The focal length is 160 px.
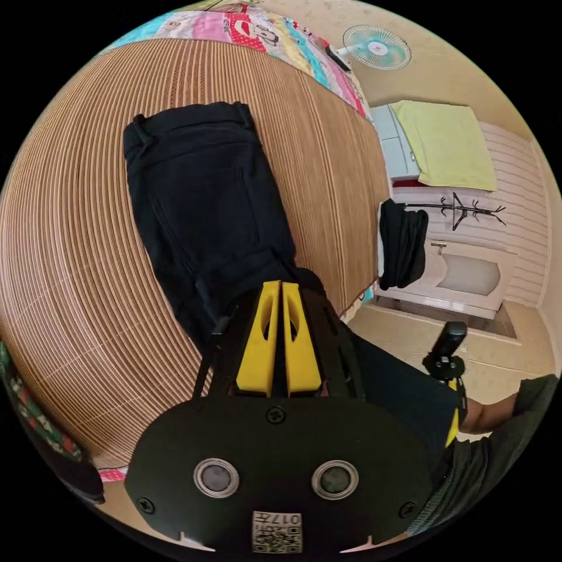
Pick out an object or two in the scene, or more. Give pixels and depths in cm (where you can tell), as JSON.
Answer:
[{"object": "grey sleeve", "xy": [497, 445]}, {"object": "fan", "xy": [377, 47]}, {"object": "striped mat", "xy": [76, 263]}, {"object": "white tub", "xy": [468, 275]}, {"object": "yellow cloth", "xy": [445, 143]}, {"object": "dark garment", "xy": [403, 243], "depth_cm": 50.7}]

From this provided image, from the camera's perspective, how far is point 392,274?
1.952 ft

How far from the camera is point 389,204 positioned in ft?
1.670
